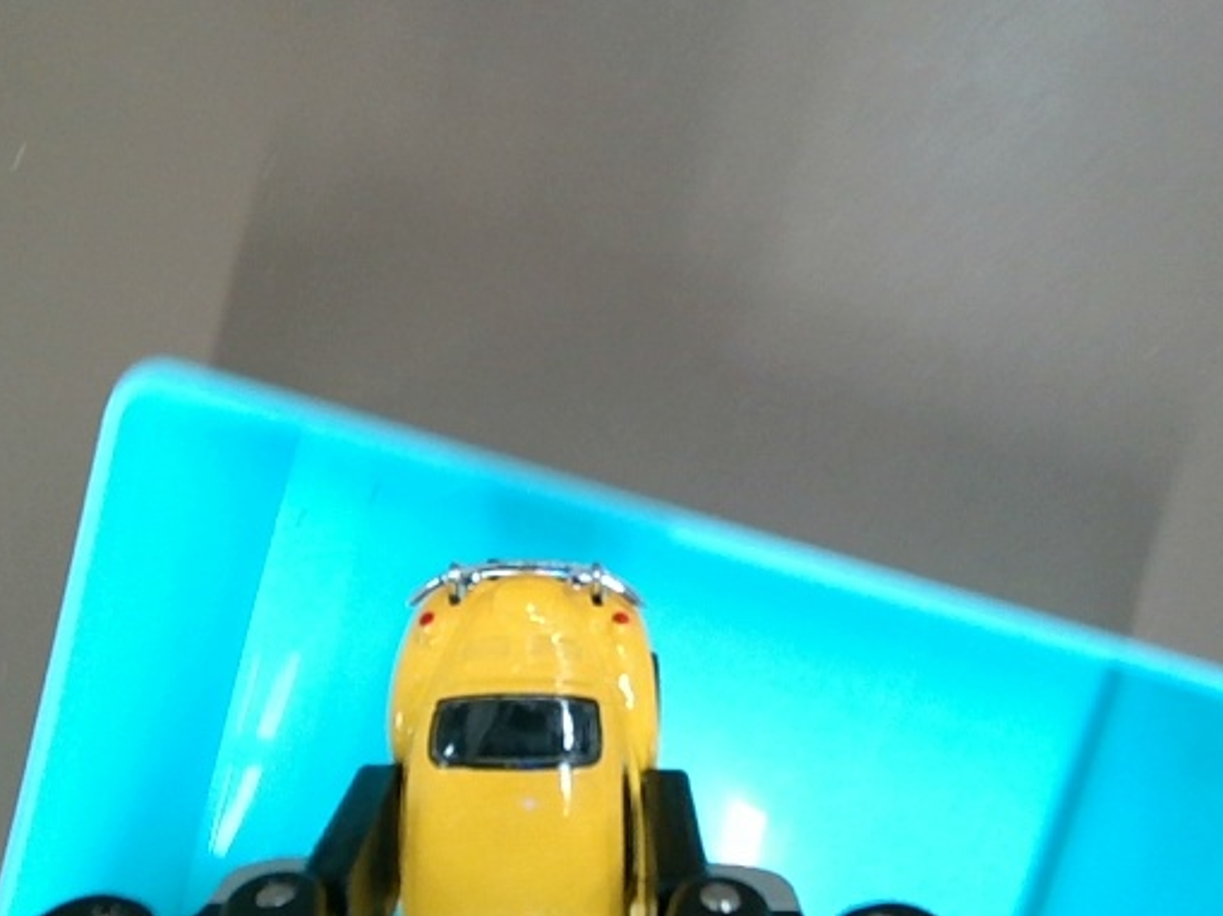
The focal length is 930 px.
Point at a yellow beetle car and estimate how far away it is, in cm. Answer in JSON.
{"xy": [526, 672], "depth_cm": 14.6}
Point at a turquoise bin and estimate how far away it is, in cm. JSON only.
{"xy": [1118, 811], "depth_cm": 29.4}
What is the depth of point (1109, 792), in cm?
30.1
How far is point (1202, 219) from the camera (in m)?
0.303
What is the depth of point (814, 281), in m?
0.315
